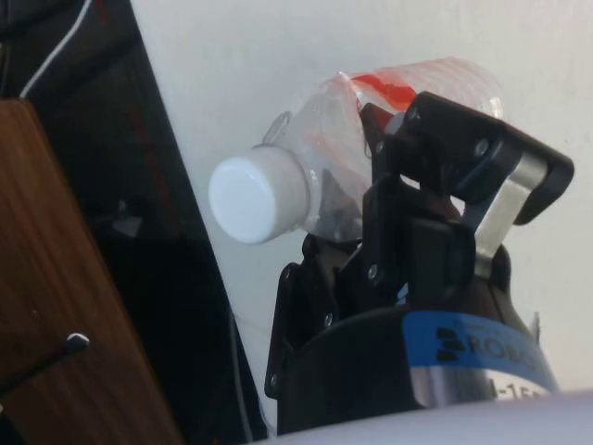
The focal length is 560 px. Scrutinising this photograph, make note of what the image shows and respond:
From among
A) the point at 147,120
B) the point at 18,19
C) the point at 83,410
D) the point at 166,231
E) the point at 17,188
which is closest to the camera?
the point at 17,188

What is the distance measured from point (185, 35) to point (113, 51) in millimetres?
1048

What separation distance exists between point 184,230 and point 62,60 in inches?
23.27

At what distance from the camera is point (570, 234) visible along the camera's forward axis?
56.1 cm

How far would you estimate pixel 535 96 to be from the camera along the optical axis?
490 mm

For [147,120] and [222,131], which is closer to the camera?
[222,131]

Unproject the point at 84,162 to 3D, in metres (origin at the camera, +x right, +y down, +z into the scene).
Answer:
(-0.648, -0.212, 1.722)

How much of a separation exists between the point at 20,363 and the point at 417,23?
0.93m

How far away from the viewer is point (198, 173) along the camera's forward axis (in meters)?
0.63

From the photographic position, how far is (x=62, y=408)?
1.10 metres

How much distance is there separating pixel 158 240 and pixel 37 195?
107.7 centimetres

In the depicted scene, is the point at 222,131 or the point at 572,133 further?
the point at 222,131

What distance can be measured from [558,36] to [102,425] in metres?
1.03

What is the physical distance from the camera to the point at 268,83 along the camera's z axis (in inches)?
21.39

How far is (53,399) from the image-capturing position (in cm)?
109.1

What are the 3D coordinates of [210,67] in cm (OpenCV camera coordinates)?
(-8.5, -16.0, 54.7)

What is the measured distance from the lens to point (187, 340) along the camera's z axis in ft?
5.41

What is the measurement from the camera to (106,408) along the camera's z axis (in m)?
1.06

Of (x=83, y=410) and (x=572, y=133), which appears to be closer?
(x=572, y=133)

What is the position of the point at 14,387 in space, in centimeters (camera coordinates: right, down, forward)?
(-50.2, 27.3, 100.5)

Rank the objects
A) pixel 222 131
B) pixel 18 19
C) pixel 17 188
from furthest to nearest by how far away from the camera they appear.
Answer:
1. pixel 18 19
2. pixel 17 188
3. pixel 222 131

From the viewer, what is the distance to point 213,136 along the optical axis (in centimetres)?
59.6

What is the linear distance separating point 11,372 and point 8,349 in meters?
0.07
